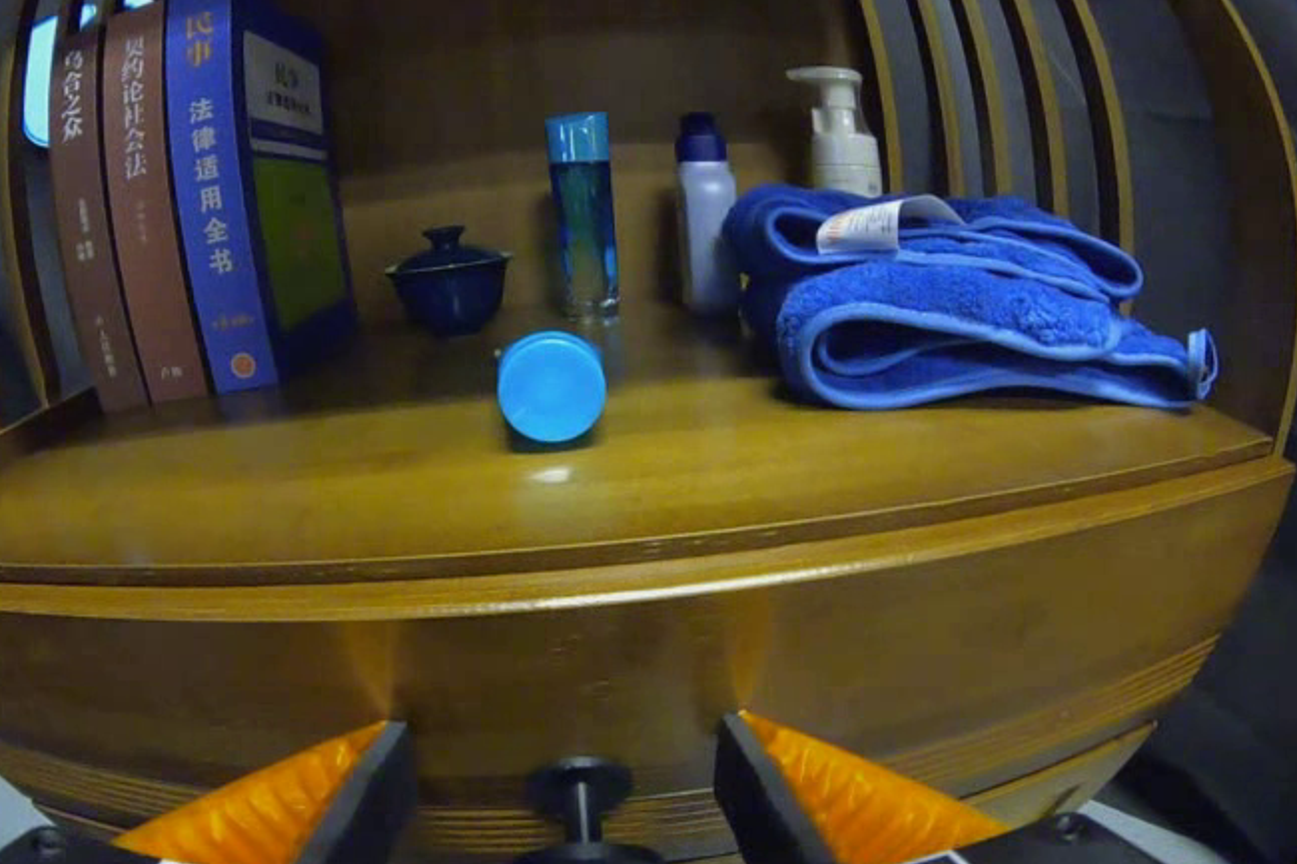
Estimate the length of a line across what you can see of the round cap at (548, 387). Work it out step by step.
Actual size ≈ 3.0 cm
Edges: (497, 387), (605, 387)
Size in pixels = 605 − 497 = 108 px
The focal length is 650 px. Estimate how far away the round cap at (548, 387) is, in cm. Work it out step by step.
Depth = focal length × actual size ÷ size in pixels = 650 × 3.0 ÷ 108 = 18.1 cm
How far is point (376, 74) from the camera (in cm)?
38.3
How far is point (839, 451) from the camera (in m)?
0.164
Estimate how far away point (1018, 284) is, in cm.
16.7
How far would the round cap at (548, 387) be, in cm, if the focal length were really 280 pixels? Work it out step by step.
Depth = focal length × actual size ÷ size in pixels = 280 × 3.0 ÷ 108 = 7.8 cm
